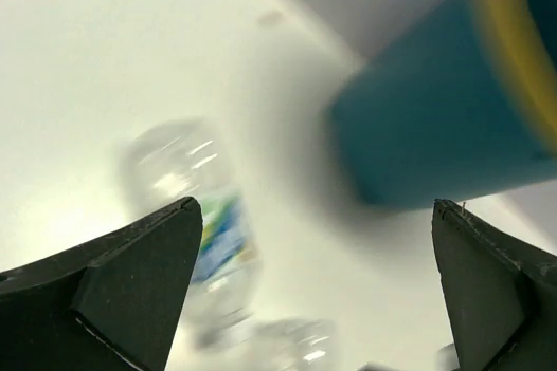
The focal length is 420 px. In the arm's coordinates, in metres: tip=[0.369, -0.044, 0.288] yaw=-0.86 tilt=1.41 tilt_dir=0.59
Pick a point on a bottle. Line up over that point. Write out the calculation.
Bottle: pixel (176, 162)
Spot straight below the gripper: (116, 301)
Offset right in the image ≈ 0.025 m
Offset up in the image ≈ 0.136 m
Image right, in the arm's axes = (cos(yaw), sin(yaw)) = (cos(-0.86), sin(-0.86)) = (0.652, -0.758)
Image up, in the arm's axes = (-sin(yaw), cos(yaw)) = (0.758, 0.652)
Move = offset right × image right + offset up × image up = 0.025 × (0.652, -0.758) + 0.136 × (0.758, 0.652) = (0.119, 0.070) m
Goal = tip + move = (0.369, -0.044) + (0.119, 0.070) = (0.488, 0.026) m
Distance to move = √(0.119² + 0.070²) = 0.138 m
Already lined up (within 0.02 m)? 0.138 ≥ 0.02, so no
